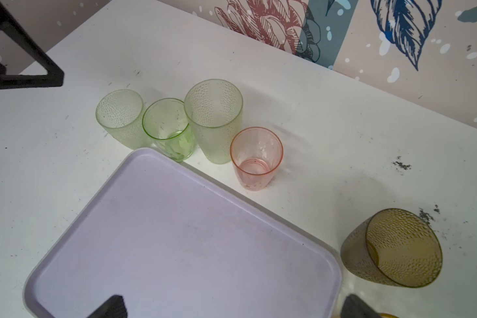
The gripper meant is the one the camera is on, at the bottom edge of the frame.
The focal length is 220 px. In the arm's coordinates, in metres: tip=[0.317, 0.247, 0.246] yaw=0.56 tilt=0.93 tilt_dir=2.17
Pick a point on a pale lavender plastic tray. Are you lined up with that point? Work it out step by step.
Pale lavender plastic tray: pixel (227, 285)
Going straight down, the gripper lands at: (240, 298)
Gap right in the image ≈ -0.017 m
Gap up in the image ≈ 0.016 m
Image right, in the arm's axes = (cos(yaw), sin(yaw)) = (cos(0.56), sin(0.56)) = (0.847, 0.531)
Image up, in the arm's axes = (-sin(yaw), cos(yaw)) = (-0.531, 0.847)
Move = gap right × image right + gap up × image up = -0.017 × (0.847, 0.531) + 0.016 × (-0.531, 0.847) = (-0.023, 0.005) m
Goal = tip + move = (0.317, 0.247) + (-0.023, 0.005) = (0.294, 0.252) m
Distance to move = √((-0.023)² + 0.005²) = 0.024 m
Lined up (within 0.02 m)? 0.024 ≥ 0.02, so no
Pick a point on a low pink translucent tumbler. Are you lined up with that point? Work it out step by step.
Low pink translucent tumbler: pixel (255, 145)
Going straight down, the gripper lands at: (240, 298)
Gap right in the image ≈ 0.030 m
Gap up in the image ≈ 0.203 m
Image right, in the arm's axes = (cos(yaw), sin(yaw)) = (cos(0.56), sin(0.56)) = (0.847, 0.531)
Image up, in the arm's axes = (-sin(yaw), cos(yaw)) = (-0.531, 0.847)
Move = gap right × image right + gap up × image up = 0.030 × (0.847, 0.531) + 0.203 × (-0.531, 0.847) = (-0.082, 0.188) m
Goal = tip + move = (0.317, 0.247) + (-0.082, 0.188) = (0.235, 0.435) m
Distance to move = √((-0.082)² + 0.188²) = 0.205 m
Lined up (within 0.02 m)? 0.205 ≥ 0.02, so no
